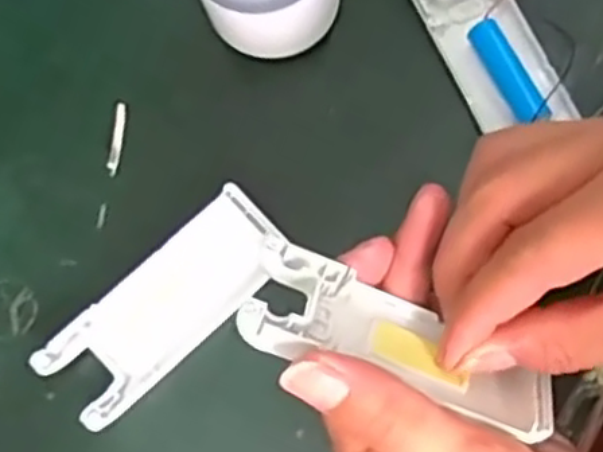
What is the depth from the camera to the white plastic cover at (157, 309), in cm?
35.0
